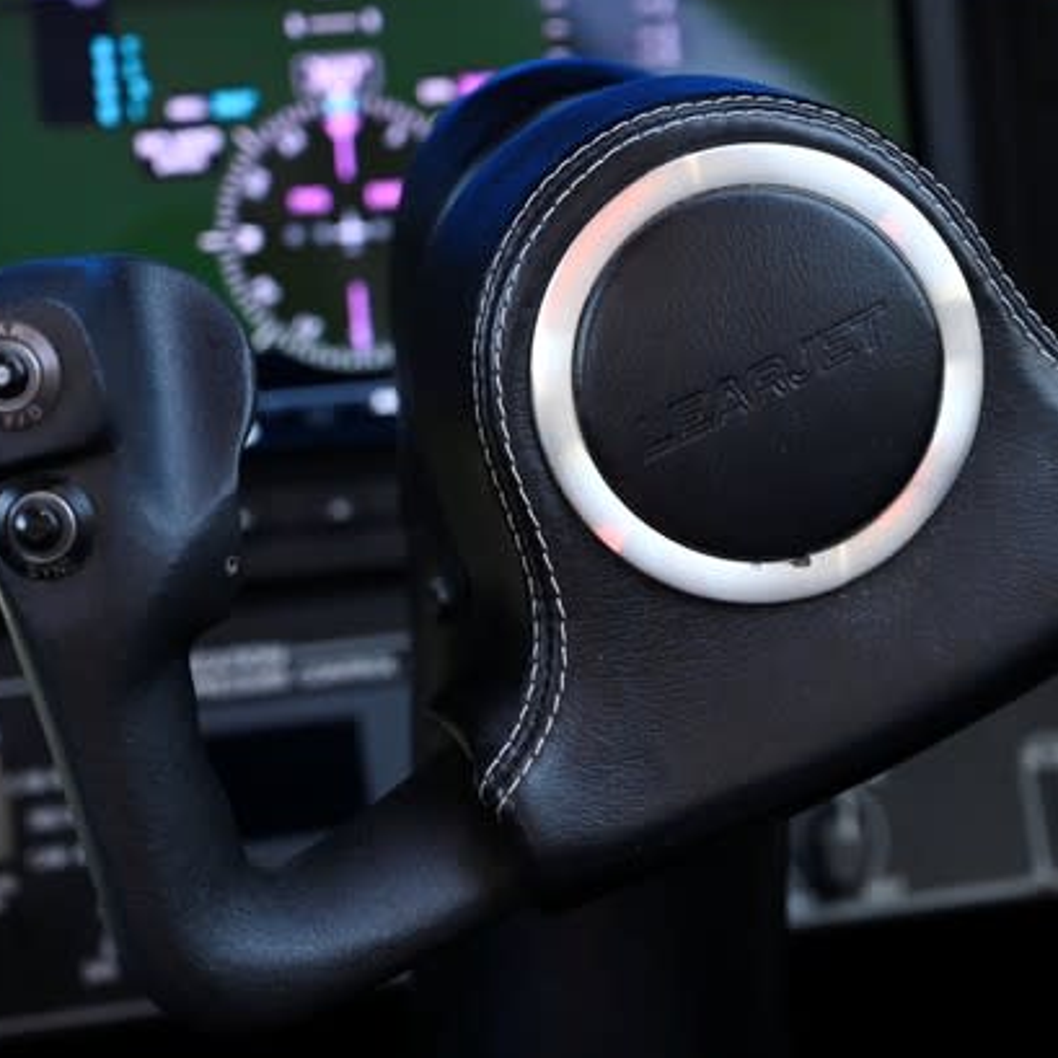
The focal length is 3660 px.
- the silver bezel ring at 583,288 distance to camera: 58.0 cm
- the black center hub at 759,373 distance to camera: 58.3 cm
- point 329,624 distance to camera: 101.8 cm
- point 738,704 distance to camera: 58.3 cm
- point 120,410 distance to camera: 57.4 cm
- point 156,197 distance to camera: 102.3 cm
